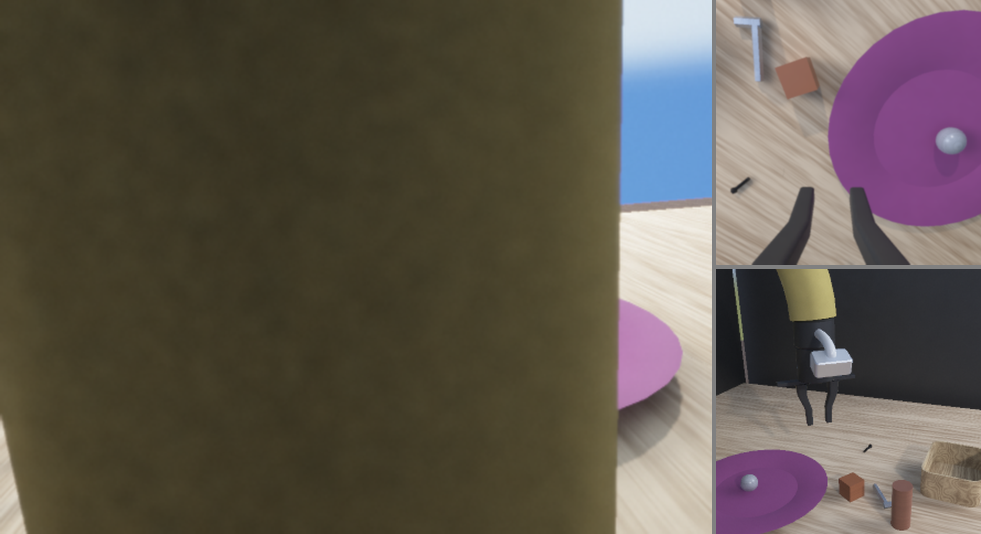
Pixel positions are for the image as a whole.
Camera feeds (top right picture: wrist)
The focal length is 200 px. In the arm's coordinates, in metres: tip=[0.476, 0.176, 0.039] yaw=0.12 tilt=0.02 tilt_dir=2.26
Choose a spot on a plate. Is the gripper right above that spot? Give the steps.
Plate: at (924, 101)
Where the gripper would land: (833, 140)
Gap right in the image ≈ 0.098 m
Gap up in the image ≈ 0.043 m
Image right, in the arm's axes = (cos(yaw), sin(yaw)) = (cos(0.12), sin(0.12)) = (0.993, 0.120)
Image up, in the arm's axes = (-sin(yaw), cos(yaw)) = (-0.120, 0.993)
Move = gap right × image right + gap up × image up = 0.098 × (0.993, 0.120) + 0.043 × (-0.120, 0.993) = (0.092, 0.054) m
New position = tip + move = (0.476, 0.176) + (0.092, 0.054) = (0.568, 0.230) m
Length of the move = √(0.092² + 0.054²) = 0.107 m
Lined up (within 0.02 m)? 0.107 ≥ 0.02, so no
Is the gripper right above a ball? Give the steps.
Ball: at (951, 141)
Where the gripper would land: (833, 140)
Gap right in the image ≈ 0.121 m
Gap up in the image ≈ 0.008 m
Image right, in the arm's axes = (cos(yaw), sin(yaw)) = (cos(0.12), sin(0.12)) = (0.993, 0.120)
Image up, in the arm's axes = (-sin(yaw), cos(yaw)) = (-0.120, 0.993)
Move = gap right × image right + gap up × image up = 0.121 × (0.993, 0.120) + 0.008 × (-0.120, 0.993) = (0.119, 0.022) m
New position = tip + move = (0.476, 0.176) + (0.119, 0.022) = (0.595, 0.198) m
Length of the move = √(0.119² + 0.022²) = 0.121 m
Lined up (within 0.02 m)? 0.121 ≥ 0.02, so no
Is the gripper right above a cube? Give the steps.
Cube: at (798, 78)
Where the gripper would land: (833, 140)
Gap right in the image ≈ -0.033 m
Gap up in the image ≈ 0.069 m
Image right, in the arm's axes = (cos(yaw), sin(yaw)) = (cos(0.12), sin(0.12)) = (0.993, 0.120)
Image up, in the arm's axes = (-sin(yaw), cos(yaw)) = (-0.120, 0.993)
Move = gap right × image right + gap up × image up = -0.033 × (0.993, 0.120) + 0.069 × (-0.120, 0.993) = (-0.041, 0.065) m
New position = tip + move = (0.476, 0.176) + (-0.041, 0.065) = (0.435, 0.241) m
Length of the move = √((-0.041)² + 0.065²) = 0.077 m
Lined up (within 0.02 m)? 0.077 ≥ 0.02, so no
